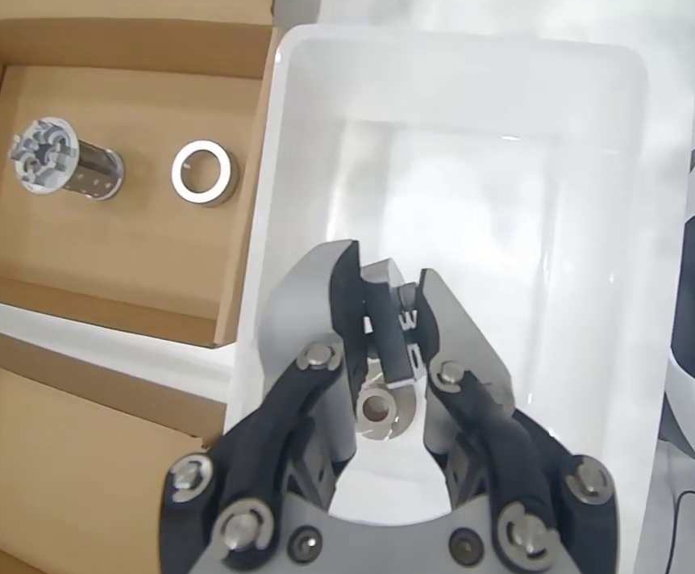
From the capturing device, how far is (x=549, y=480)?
0.231 feet

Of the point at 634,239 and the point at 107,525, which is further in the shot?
the point at 107,525

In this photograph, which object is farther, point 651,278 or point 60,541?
point 60,541

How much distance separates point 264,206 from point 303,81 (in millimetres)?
77

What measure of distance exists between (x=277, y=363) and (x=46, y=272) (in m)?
0.351

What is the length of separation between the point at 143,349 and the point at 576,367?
1.113 ft

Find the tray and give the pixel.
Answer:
(456, 43)

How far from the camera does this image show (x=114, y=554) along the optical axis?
0.332m

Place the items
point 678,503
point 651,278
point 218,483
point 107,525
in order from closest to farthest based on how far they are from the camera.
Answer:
point 218,483
point 651,278
point 107,525
point 678,503

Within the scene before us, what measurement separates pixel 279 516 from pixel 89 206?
0.364 metres

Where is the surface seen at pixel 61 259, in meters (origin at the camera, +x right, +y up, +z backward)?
(-0.252, 0.024, -0.344)

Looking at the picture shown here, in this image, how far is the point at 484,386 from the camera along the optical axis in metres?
0.087

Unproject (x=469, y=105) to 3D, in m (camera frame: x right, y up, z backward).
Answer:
(0.086, 0.128, -0.263)

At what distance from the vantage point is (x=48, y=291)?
327mm

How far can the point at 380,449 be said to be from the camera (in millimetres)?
293

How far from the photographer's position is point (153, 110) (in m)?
0.325

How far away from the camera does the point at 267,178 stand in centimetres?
21.2

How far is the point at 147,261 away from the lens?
328mm
